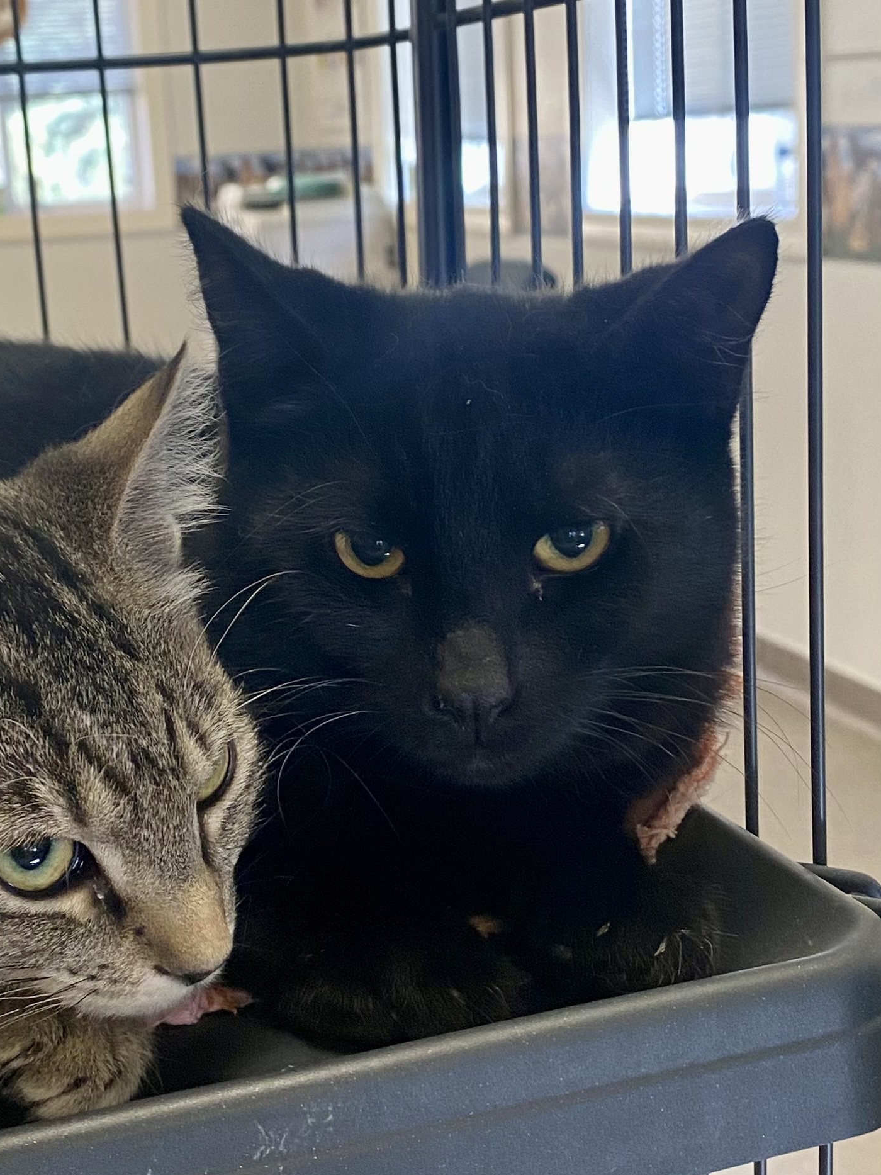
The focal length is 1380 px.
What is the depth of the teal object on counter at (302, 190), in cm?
125.8
